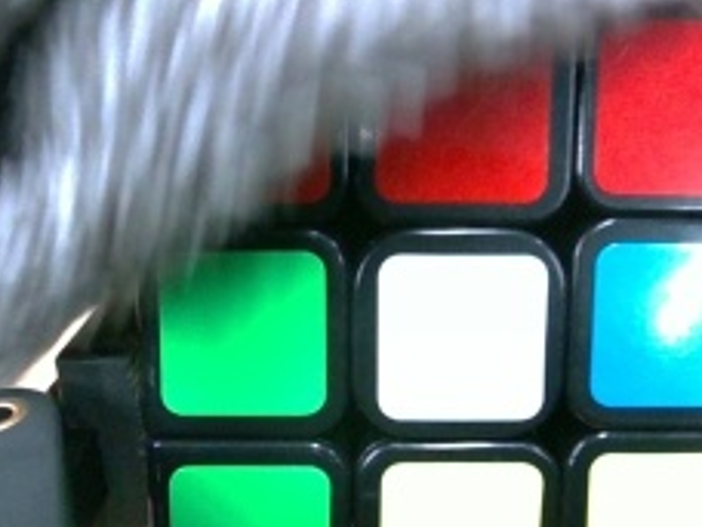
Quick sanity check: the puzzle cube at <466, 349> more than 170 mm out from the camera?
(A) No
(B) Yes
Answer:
A
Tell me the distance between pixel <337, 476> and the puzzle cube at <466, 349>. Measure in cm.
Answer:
2.1 cm
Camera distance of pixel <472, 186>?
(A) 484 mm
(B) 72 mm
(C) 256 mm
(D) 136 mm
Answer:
B
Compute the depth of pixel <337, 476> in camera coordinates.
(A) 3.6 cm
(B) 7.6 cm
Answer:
B
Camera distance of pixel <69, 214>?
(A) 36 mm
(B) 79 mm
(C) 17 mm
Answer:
B
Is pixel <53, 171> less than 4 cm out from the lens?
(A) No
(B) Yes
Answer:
A
